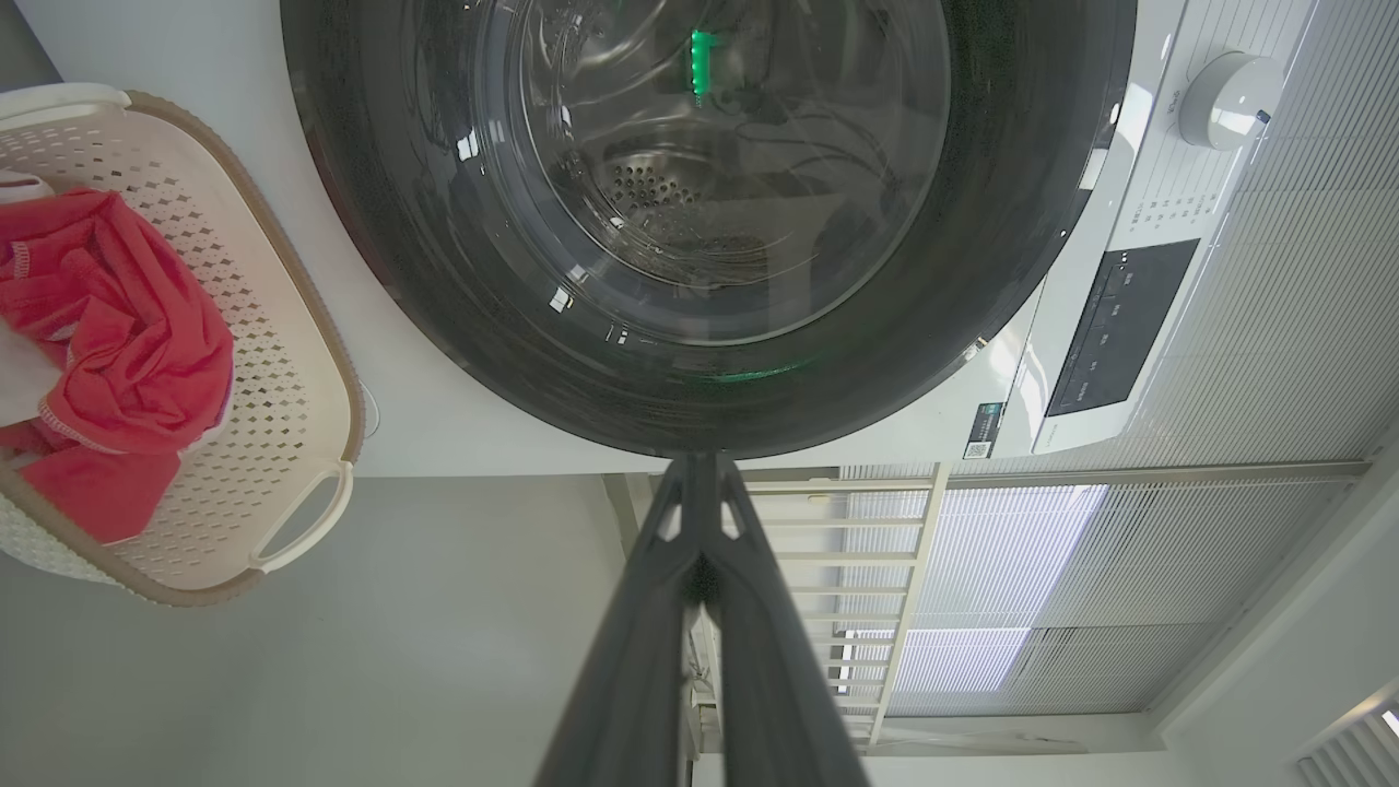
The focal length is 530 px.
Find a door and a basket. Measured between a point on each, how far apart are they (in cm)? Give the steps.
Door: pixel (983, 274), depth ≈ 37.1 cm
Basket: pixel (317, 361), depth ≈ 46.1 cm
Difference across the image ≈ 53.9 cm
Depth difference = 46.1 - 37.1 = 9.0 cm
Straight-line distance = √(difference across the image² + depth difference²) = √(53.9² + 9.0²) = 54.6 cm
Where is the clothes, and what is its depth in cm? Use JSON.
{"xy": [121, 349], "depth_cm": 30.0}
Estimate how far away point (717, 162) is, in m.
0.404
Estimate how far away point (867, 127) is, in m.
0.362
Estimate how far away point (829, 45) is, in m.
0.348
